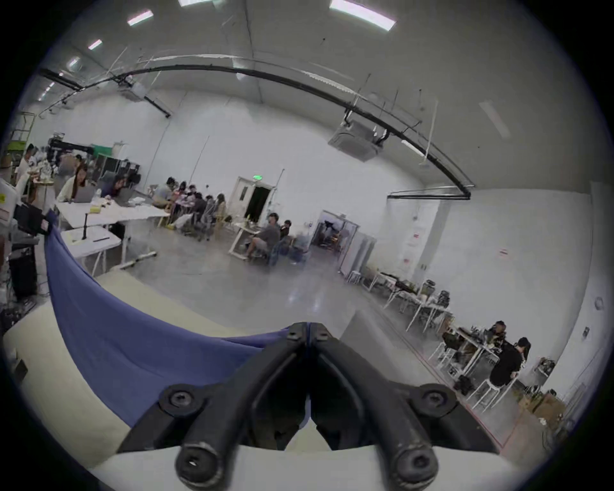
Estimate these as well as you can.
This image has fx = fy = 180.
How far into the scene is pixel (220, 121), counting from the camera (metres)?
5.75 m
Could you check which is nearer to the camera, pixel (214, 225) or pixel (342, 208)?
pixel (214, 225)
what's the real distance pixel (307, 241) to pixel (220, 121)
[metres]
6.15 m
